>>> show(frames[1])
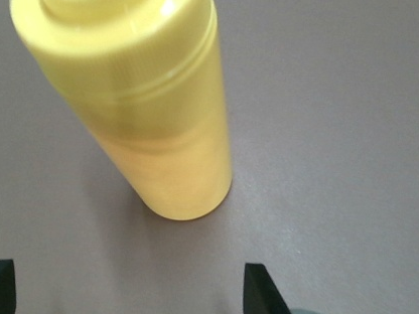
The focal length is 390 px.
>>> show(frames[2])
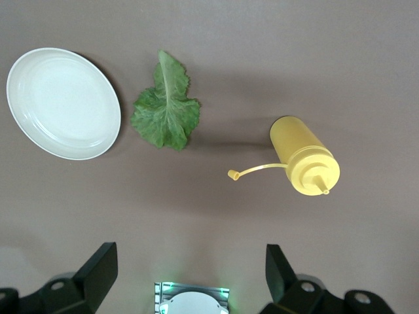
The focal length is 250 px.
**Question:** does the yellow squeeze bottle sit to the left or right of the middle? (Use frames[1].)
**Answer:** left

